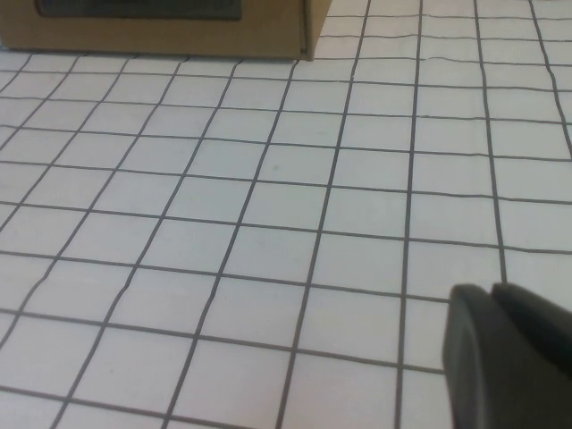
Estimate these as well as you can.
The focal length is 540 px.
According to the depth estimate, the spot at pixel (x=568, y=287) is 10 in from the camera.
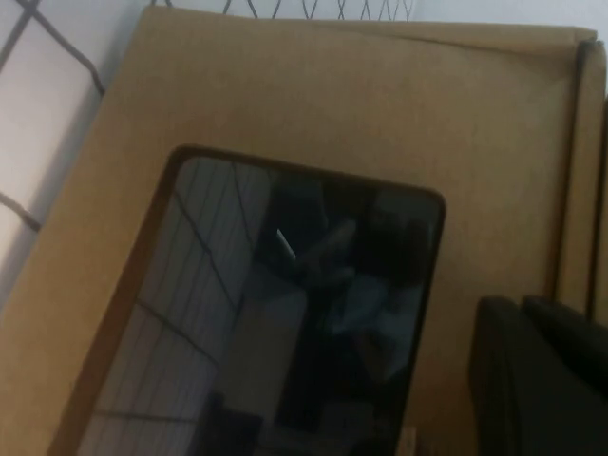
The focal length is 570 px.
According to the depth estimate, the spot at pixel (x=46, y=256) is 6 in from the camera.
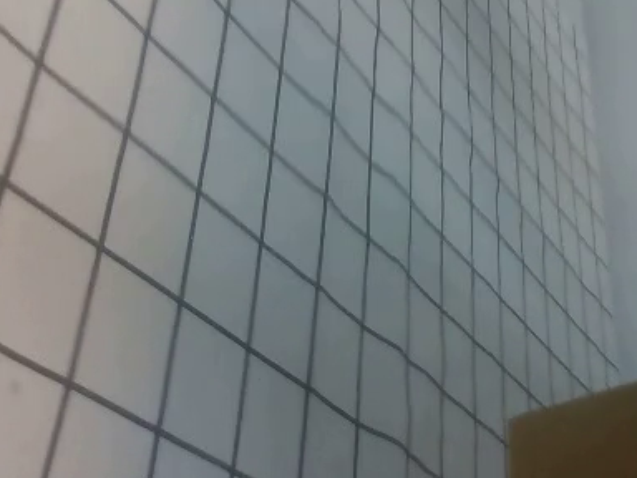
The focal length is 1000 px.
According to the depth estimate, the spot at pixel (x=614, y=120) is 32 in from the camera.
